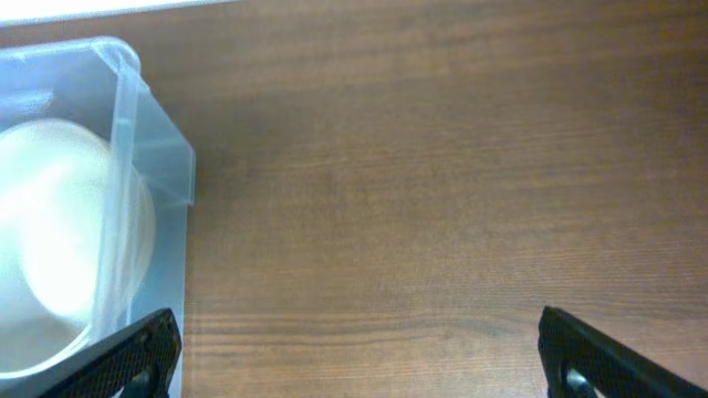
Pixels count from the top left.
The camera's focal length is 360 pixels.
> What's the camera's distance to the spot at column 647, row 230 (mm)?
336 millimeters
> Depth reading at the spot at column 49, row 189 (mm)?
344 millimeters
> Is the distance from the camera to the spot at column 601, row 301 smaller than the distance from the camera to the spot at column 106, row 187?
Nope
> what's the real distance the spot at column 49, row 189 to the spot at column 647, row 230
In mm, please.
574 millimeters
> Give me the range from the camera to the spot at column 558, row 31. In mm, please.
414 millimeters
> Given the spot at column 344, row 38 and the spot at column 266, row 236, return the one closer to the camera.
The spot at column 266, row 236
